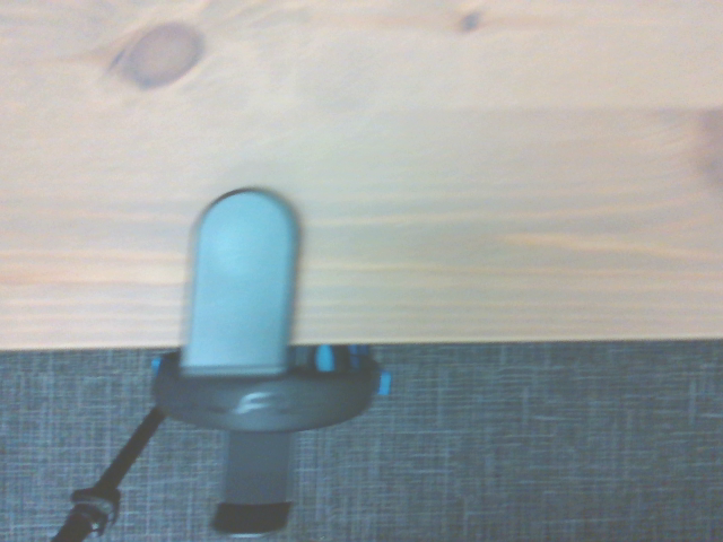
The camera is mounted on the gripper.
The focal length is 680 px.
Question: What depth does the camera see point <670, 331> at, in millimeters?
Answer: around 281 millimeters

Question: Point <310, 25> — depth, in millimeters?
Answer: around 275 millimeters

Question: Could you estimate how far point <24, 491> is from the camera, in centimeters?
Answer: around 102.7 centimeters

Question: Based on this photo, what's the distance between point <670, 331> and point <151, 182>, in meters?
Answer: around 0.217 meters

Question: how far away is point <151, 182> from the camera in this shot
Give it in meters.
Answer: around 0.272 meters

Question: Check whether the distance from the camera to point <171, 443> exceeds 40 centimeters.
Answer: yes

